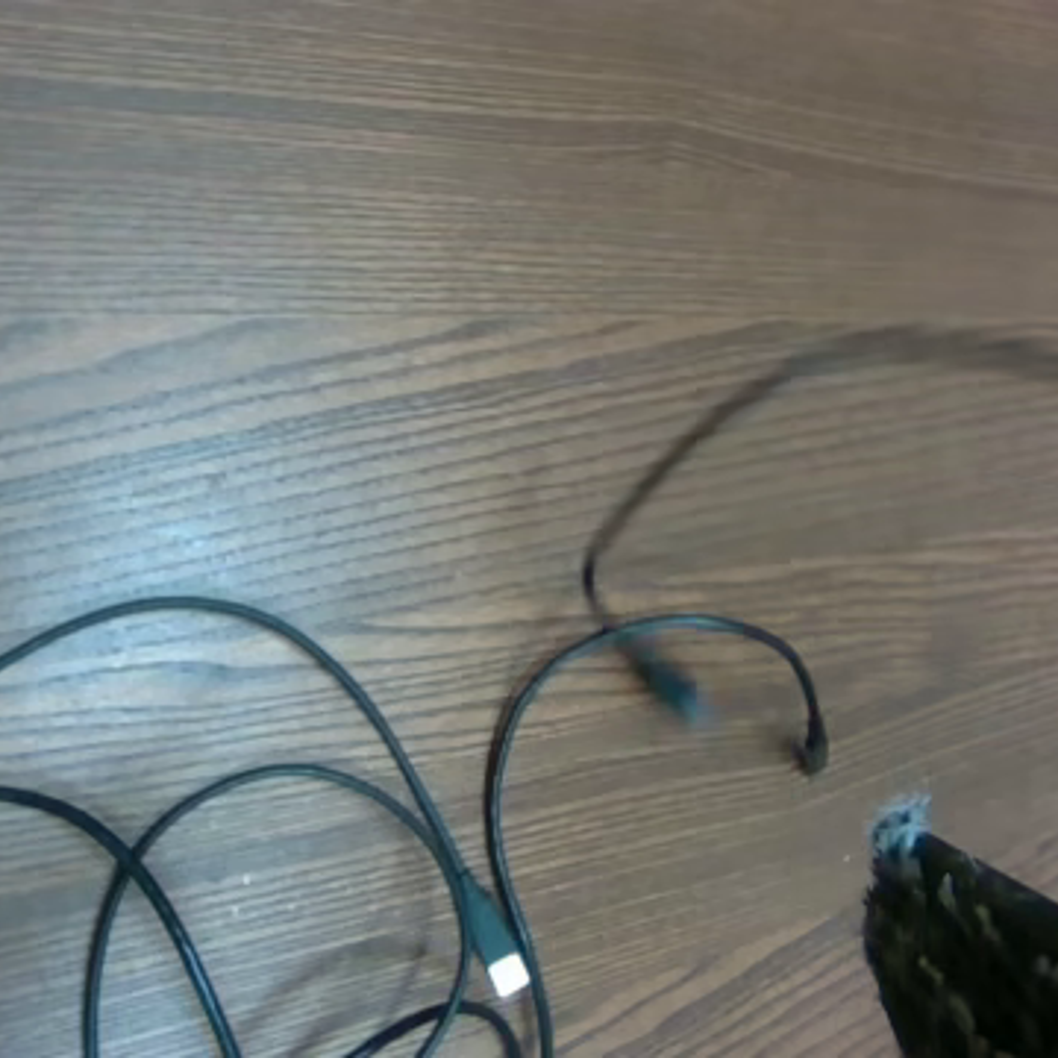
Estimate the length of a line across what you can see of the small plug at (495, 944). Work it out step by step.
Physical size ~ 4.9 cm
Edges: (463, 876), (517, 991)
Size in pixels = sqrt((517 - 463)**2 + (991 - 876)**2) = 127 px
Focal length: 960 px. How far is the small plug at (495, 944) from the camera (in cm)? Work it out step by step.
Depth = focal length * physical size / size in pixels = 960 * 4.9 / 127 = 37.0 cm
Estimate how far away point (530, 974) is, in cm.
37.0
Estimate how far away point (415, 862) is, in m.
0.361
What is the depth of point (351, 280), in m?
0.386
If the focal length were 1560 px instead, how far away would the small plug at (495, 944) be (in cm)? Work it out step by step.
Depth = focal length * physical size / size in pixels = 1560 * 4.9 / 127 = 60.2 cm
